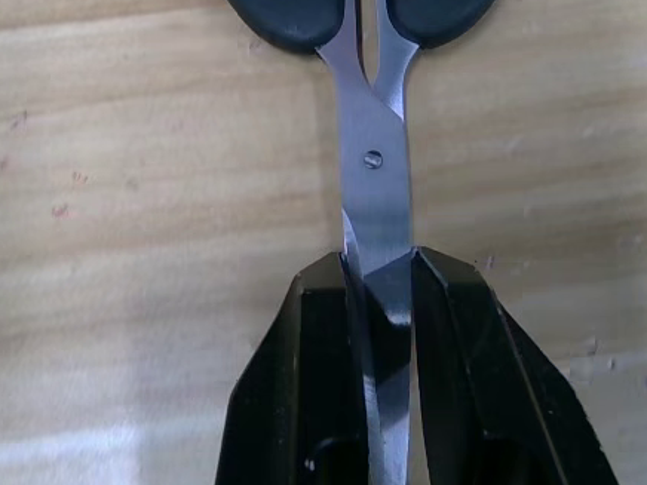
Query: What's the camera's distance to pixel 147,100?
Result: 118 mm
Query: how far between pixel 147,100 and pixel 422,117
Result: 55 mm
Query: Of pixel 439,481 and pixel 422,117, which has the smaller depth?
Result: Pixel 439,481
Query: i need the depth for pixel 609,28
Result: 118 mm
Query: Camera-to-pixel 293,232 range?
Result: 113 mm
